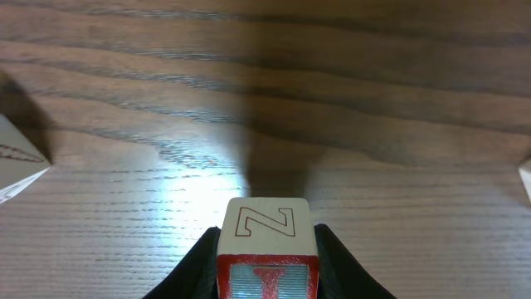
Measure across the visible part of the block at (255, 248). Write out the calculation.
Physical size: about 2.8 cm
Edge pixels: (217, 248), (316, 248)
Size in pixels = 316 - 217 = 99 px
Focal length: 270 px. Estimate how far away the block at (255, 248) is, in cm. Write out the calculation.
Depth = focal length * physical size / size in pixels = 270 * 2.8 / 99 = 7.6 cm
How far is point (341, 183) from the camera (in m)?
0.123
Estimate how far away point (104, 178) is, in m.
0.124
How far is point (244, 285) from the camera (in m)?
0.074
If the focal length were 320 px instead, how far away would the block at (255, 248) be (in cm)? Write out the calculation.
Depth = focal length * physical size / size in pixels = 320 * 2.8 / 99 = 9.1 cm
